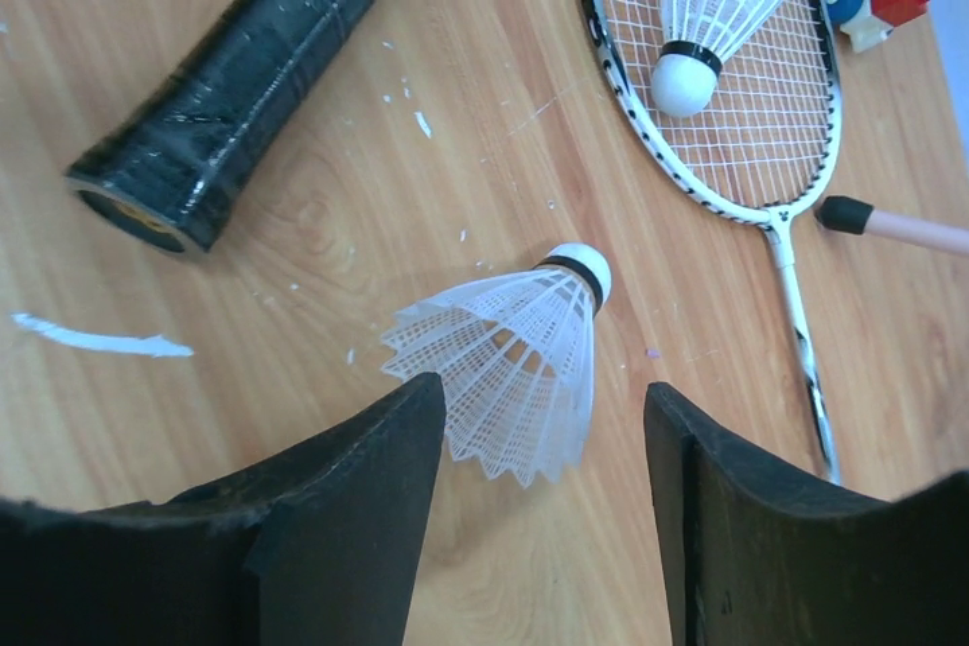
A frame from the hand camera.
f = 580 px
### Would the racket handle near (160,178) need a longer hook than the white-framed racket near (747,155) to pull it in to the camera?
No.

### In the camera image, which one lacks the other on its left side: the racket handle near (160,178) or the white-framed racket near (747,155)?
The racket handle.

### Imagine walking toward the camera from a point far beyond both objects along its line of sight. Which would you reach first, the white-framed racket near (747,155) or the shuttlecock near (501,373)?
The white-framed racket.

### Sorting the shuttlecock near (501,373) and the racket handle near (160,178) by pixel row counted from the top, smallest first, which ends up first in the list: the shuttlecock near (501,373) or the racket handle near (160,178)?
The racket handle.

### Were the two exactly the same model, which would appear tinier in this gripper's view, the shuttlecock near (501,373) or the racket handle near (160,178)?
The shuttlecock.

### A person facing the same way as the camera: which side of the racket handle near (160,178) is the white-framed racket near (747,155) on for them, right or left?
Right.

